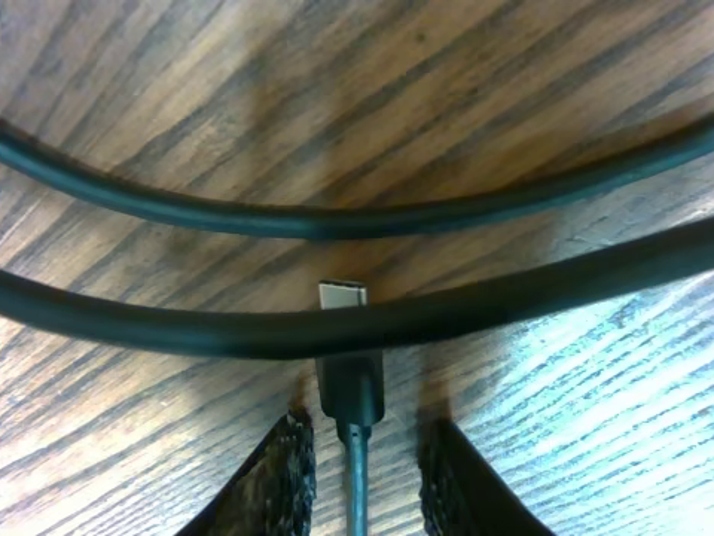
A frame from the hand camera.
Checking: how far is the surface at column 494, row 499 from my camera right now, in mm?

~61 millimeters

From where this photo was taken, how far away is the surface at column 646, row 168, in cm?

~6.7 centimeters

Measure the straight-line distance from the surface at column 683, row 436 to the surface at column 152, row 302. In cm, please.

~10.2 centimeters

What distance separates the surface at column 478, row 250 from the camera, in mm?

~77 millimeters

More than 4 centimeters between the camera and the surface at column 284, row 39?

Yes

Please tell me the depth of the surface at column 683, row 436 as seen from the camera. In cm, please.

~8.8 centimeters

